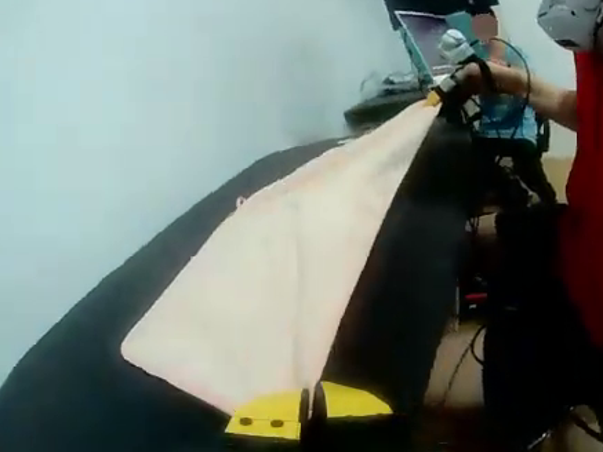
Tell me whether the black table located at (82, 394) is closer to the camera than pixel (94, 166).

yes

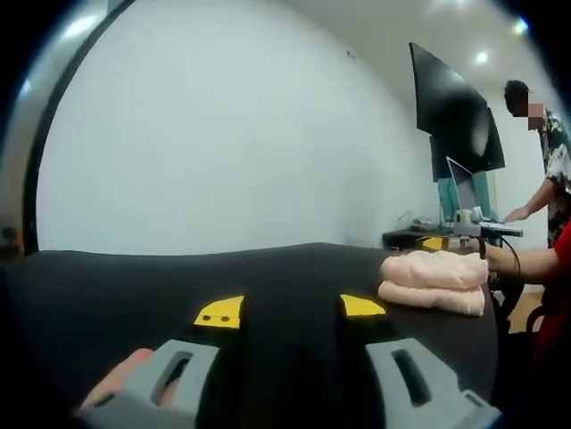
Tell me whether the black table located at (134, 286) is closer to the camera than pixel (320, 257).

yes

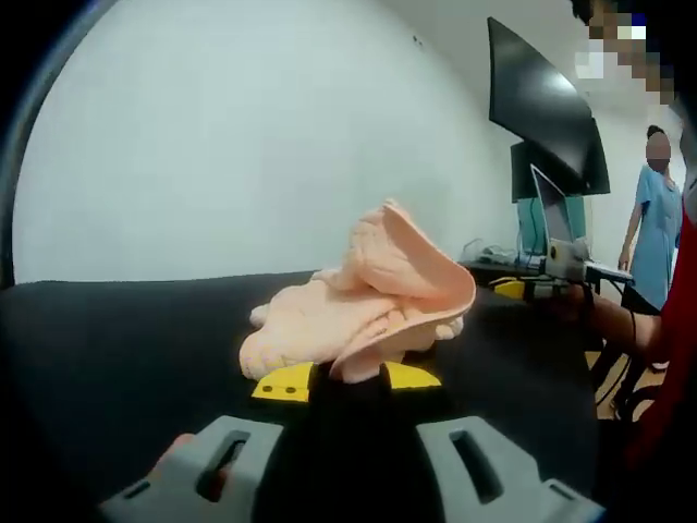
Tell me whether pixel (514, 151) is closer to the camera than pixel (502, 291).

no

